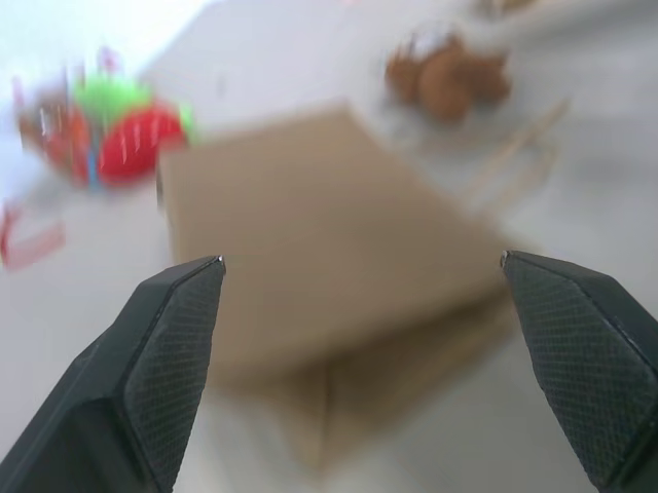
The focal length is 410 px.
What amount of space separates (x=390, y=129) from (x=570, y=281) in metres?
0.28

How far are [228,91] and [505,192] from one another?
1.206 ft

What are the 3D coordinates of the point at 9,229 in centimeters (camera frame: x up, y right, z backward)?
(2.2, -37.4, -46.8)

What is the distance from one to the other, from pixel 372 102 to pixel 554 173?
6.96 inches

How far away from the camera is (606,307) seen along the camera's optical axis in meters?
0.07

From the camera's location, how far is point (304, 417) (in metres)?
0.17

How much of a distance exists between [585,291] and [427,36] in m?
0.30

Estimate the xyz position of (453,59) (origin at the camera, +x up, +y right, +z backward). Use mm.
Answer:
(136, 89, -288)

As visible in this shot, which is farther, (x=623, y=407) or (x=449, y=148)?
(x=449, y=148)

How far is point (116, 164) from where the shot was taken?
15.18 inches

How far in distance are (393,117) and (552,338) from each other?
0.29 meters

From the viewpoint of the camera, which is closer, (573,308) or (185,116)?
(573,308)

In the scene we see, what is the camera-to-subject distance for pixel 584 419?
72 millimetres

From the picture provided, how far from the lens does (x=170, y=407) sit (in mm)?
68

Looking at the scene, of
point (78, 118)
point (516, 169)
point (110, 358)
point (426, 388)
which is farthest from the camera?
point (78, 118)

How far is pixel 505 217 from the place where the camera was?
0.24 metres

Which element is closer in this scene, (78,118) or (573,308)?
(573,308)

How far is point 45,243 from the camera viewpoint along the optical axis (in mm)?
422

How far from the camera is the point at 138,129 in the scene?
38.6cm

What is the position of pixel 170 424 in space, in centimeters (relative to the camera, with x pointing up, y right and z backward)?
(-3.0, -2.7, -6.8)

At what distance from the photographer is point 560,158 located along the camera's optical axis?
252 mm

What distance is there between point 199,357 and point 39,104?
0.42 meters

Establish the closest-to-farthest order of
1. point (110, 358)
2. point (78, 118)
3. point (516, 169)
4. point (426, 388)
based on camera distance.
point (110, 358)
point (426, 388)
point (516, 169)
point (78, 118)
